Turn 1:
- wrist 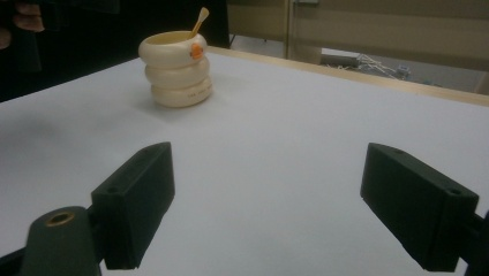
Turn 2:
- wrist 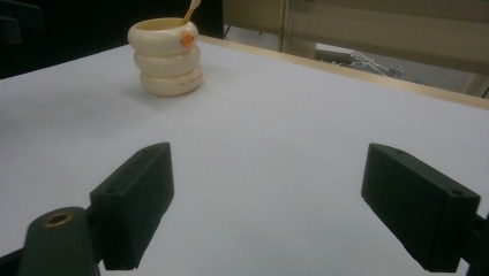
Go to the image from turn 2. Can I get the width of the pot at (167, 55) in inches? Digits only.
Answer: 3.9
